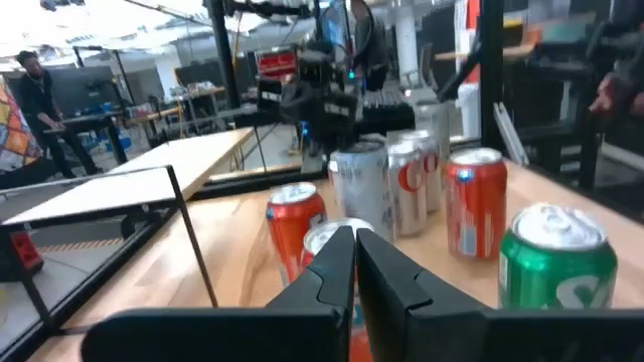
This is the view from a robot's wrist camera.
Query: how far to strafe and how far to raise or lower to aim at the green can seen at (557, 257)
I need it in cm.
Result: right: 12.8, down: 5.2
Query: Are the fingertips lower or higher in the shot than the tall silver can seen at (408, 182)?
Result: lower
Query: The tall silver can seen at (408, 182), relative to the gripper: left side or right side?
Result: right
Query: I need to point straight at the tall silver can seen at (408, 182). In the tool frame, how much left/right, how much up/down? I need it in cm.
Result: right: 9.8, down: 9.0
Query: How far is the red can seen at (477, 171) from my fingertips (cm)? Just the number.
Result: 28.3
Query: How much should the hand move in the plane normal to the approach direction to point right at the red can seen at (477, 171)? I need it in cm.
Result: right: 15.1, down: 5.0
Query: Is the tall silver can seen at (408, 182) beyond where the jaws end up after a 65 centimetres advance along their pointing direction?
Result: nope
